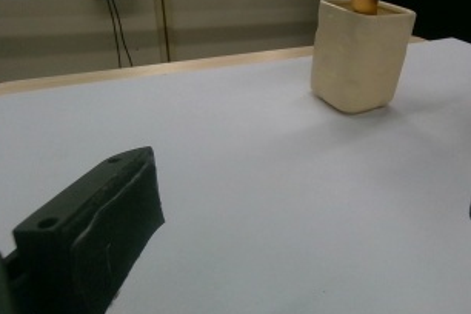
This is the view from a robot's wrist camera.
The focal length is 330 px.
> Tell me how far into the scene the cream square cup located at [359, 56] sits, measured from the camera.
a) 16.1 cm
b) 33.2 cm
b) 33.2 cm
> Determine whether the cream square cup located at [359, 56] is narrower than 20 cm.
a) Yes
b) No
a) Yes
